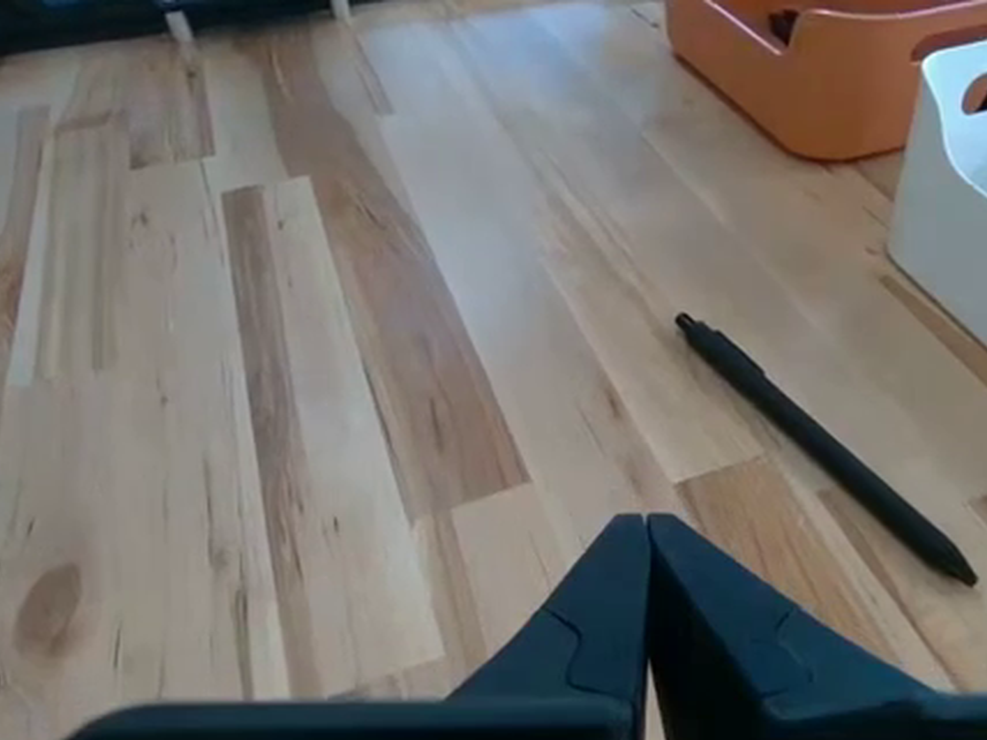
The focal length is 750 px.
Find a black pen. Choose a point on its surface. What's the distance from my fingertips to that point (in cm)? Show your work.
Where the fingertips would meet: at (653, 544), depth: about 10.9 cm
Black pen: at (819, 450), depth: about 26.1 cm
Ahead = object depth - fingertip depth = 26.1 - 10.9 = 15.2 cm
Right of the fingertips: about 7.3 cm
Down from the fingertips: about -0.7 cm
Total distance = sqrt(ahead^2 + right^2 + down^2) = sqrt(15.2^2 + 7.3^2 + (-0.7)^2) = 16.9 cm
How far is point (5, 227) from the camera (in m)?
0.353
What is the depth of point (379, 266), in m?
0.334
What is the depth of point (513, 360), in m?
0.295
